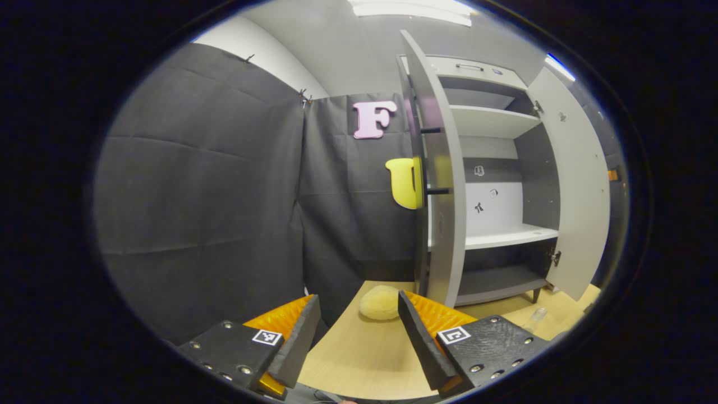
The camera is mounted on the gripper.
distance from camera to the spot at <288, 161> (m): 0.960
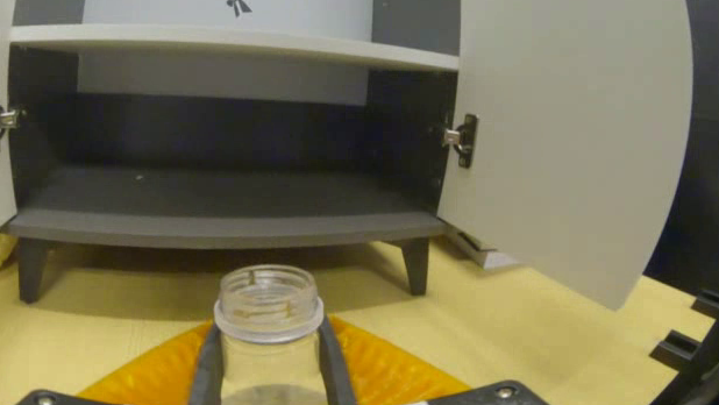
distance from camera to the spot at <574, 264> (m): 0.279
